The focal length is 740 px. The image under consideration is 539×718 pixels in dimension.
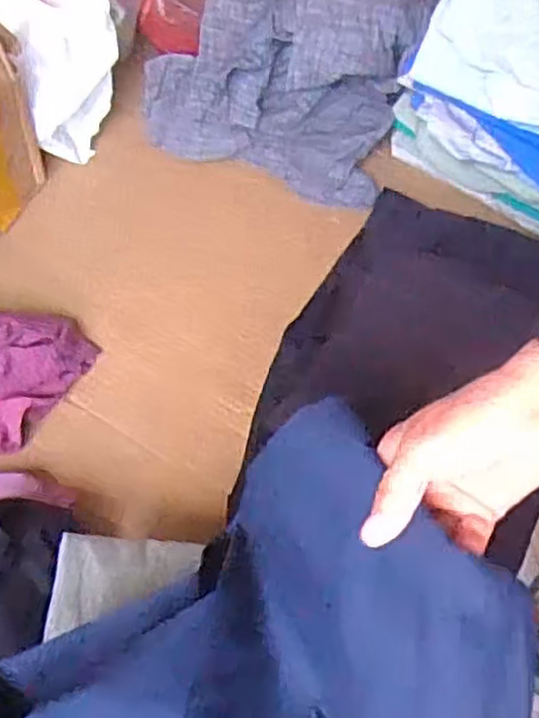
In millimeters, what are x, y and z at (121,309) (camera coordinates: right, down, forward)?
(-157, -53, 778)

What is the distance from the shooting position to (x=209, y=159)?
34.70 inches

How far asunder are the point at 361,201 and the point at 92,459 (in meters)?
0.421

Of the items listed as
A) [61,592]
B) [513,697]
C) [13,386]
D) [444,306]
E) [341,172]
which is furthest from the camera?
[341,172]

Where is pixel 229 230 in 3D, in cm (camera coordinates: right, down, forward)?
(-4.7, -14.8, 84.3)

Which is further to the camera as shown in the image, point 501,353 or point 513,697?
point 501,353

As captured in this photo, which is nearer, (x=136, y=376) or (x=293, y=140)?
(x=136, y=376)

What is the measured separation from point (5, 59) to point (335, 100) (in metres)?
0.387

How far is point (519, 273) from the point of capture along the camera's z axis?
77.9cm

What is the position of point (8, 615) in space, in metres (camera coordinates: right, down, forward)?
(-0.184, 0.179, 0.533)

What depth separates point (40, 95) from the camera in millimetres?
791

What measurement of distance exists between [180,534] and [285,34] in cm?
55.8

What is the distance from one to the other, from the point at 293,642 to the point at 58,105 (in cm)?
63.5

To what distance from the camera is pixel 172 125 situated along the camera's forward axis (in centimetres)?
88.0

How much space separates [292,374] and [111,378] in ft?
0.595

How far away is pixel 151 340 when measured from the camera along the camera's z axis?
762 mm

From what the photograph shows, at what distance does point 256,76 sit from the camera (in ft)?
2.833

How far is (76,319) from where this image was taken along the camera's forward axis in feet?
2.507

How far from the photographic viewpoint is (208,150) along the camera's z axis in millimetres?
880

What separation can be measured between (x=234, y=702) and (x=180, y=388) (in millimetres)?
352

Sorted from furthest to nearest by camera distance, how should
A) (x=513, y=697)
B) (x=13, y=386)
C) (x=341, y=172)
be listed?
(x=341, y=172), (x=13, y=386), (x=513, y=697)

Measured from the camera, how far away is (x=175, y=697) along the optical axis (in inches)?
16.14
